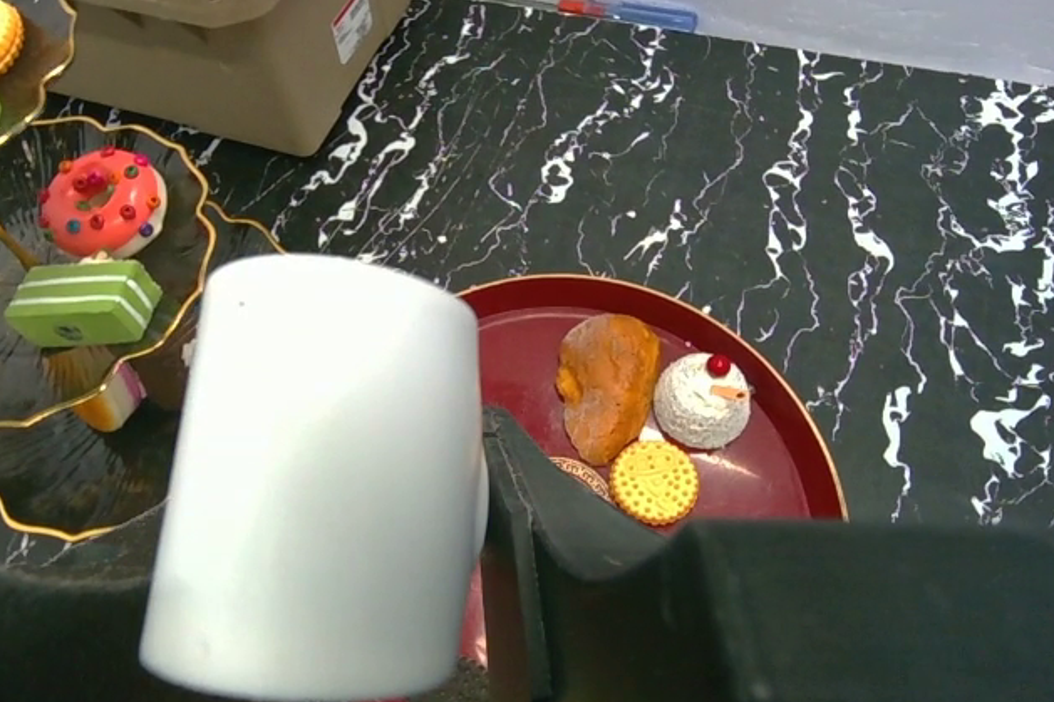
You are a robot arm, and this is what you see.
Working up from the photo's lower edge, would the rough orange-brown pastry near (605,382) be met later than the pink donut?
No
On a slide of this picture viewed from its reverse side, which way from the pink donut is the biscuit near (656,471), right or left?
Left
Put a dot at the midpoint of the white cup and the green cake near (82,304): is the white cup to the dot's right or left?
Right
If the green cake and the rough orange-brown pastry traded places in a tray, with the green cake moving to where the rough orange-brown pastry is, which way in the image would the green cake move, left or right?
Right
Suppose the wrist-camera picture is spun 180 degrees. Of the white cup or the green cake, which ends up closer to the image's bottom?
The green cake
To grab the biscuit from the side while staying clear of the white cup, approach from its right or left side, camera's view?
Right
